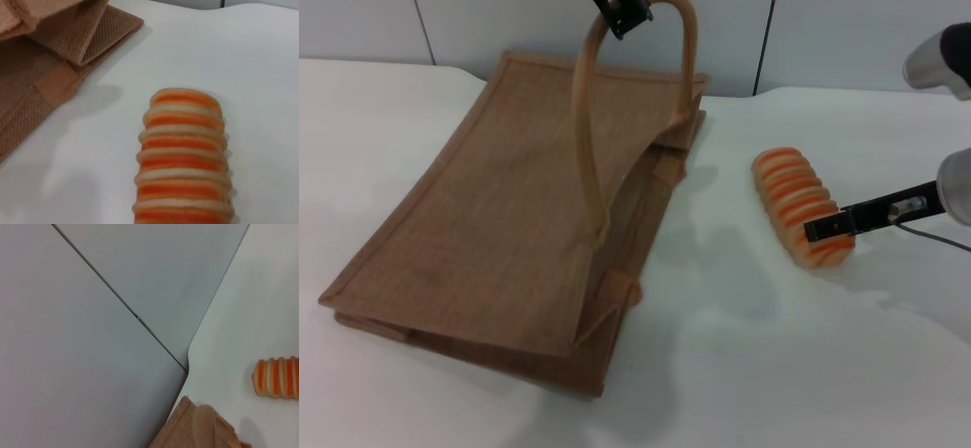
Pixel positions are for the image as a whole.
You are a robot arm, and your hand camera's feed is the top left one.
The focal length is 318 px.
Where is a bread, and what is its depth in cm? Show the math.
Location: (183, 155)
Edges: (137, 155), (225, 155)
Size in pixels = 225 - 137 = 88 px
Actual size: about 6.0 cm
Distance from the camera = focal length * actual size / size in pixels = 318 * 6.0 / 88 = 21.7 cm
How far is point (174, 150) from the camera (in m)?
0.210
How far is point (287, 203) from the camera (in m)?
0.214
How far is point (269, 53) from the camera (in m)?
0.281
